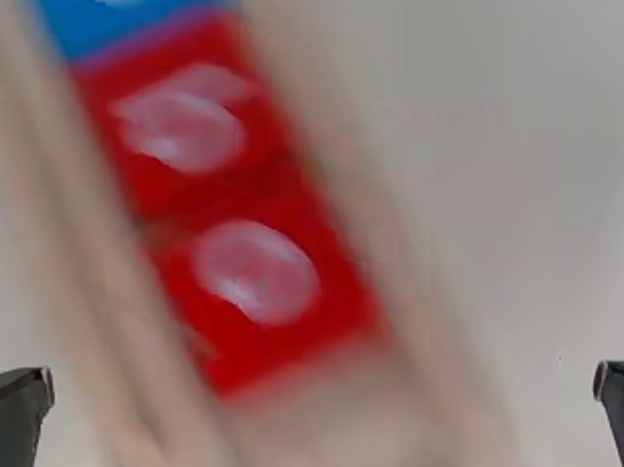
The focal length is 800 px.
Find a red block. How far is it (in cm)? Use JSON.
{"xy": [185, 114], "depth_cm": 15.1}
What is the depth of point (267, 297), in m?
0.146
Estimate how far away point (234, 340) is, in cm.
14.5
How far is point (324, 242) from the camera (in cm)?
14.9
